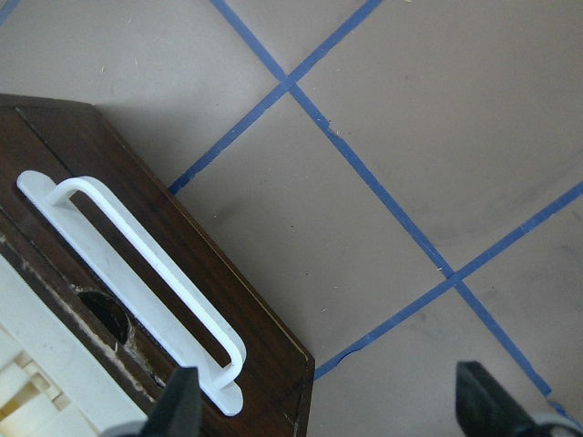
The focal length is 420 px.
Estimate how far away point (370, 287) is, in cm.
41.8
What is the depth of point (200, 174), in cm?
41.6
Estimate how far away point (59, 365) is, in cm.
21.1
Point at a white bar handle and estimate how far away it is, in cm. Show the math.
Position in the image: (47, 196)
Endpoints: (59, 183), (234, 377)
Apparent size = sqrt((234 - 59)**2 + (377 - 183)**2) = 261 px
Actual size ~ 16.4 cm
Distance = focal length * actual size / apparent size = 420 * 16.4 / 261 = 26.4 cm
